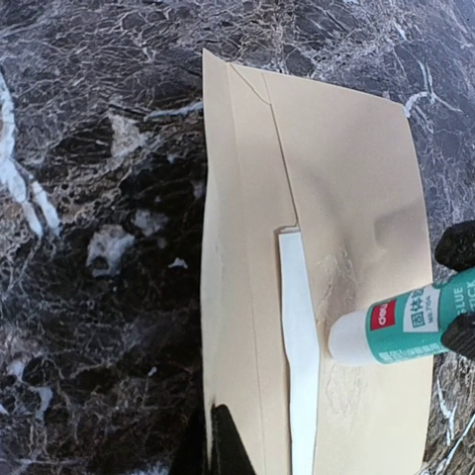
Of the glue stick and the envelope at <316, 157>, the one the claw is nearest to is the glue stick.
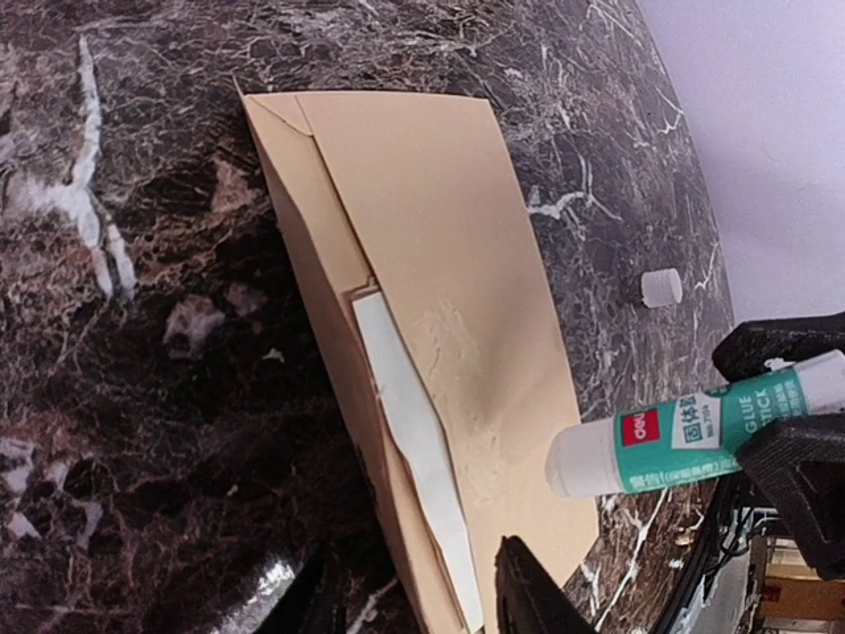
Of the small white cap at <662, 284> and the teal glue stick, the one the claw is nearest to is the teal glue stick.
